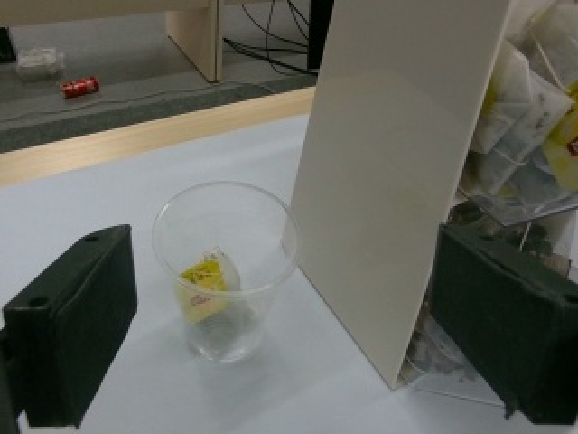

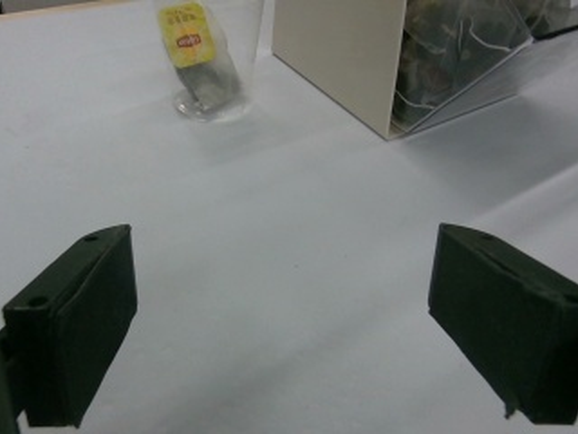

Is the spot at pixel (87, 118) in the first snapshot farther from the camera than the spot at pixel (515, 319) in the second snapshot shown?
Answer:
Yes.
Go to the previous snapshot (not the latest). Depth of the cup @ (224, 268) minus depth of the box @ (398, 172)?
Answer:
1.8 in.
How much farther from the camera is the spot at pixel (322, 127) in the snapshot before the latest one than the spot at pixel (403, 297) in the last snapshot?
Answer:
1.9 in.
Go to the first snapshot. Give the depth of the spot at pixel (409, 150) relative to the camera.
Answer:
6.7 in.
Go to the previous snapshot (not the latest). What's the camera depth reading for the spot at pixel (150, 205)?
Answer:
12.3 in.
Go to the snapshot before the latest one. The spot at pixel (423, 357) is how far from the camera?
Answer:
8.7 in.
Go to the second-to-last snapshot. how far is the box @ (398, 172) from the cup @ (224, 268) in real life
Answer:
4.3 in.
